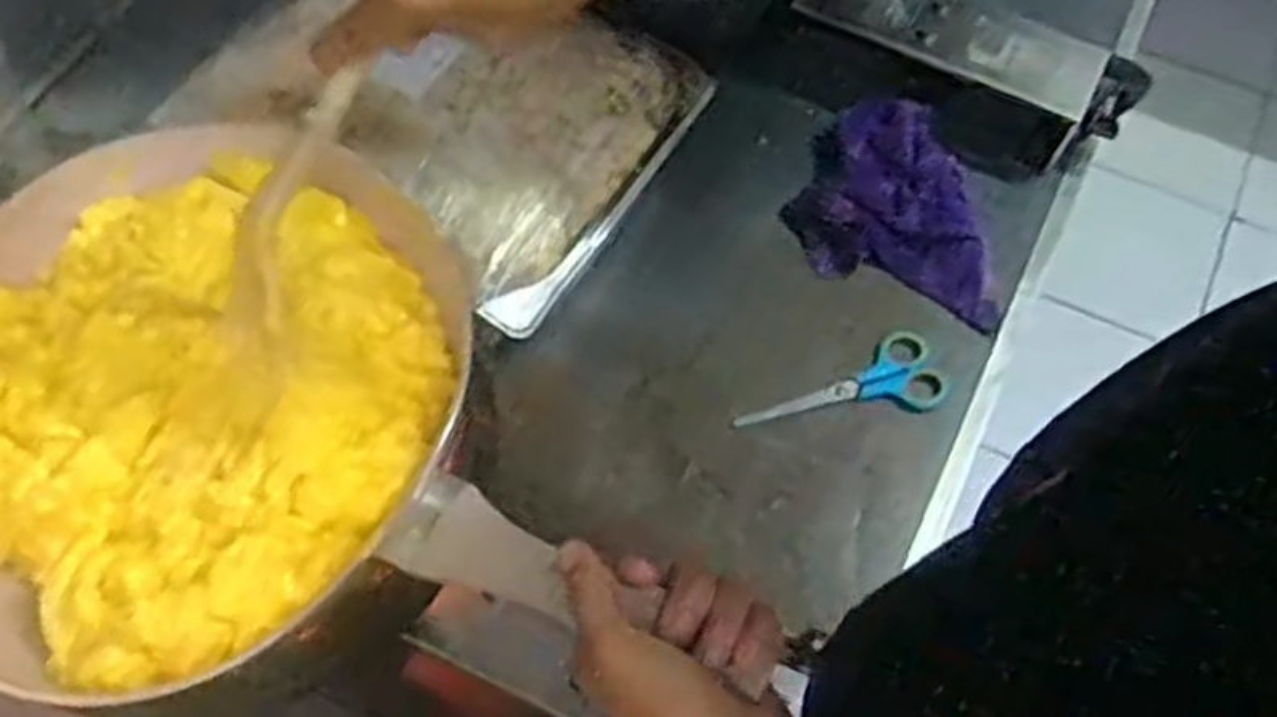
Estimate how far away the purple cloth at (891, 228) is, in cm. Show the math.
Edge pixels: (838, 112), (995, 331)
Real size ≈ 20.8 cm
Size in pixels = √((995 - 838)² + (331 - 112)²) = 269 px
Focal length ≈ 1130 px
Distance = focal length × real size / size in pixels = 1130 × 20.8 / 269 = 87.4 cm
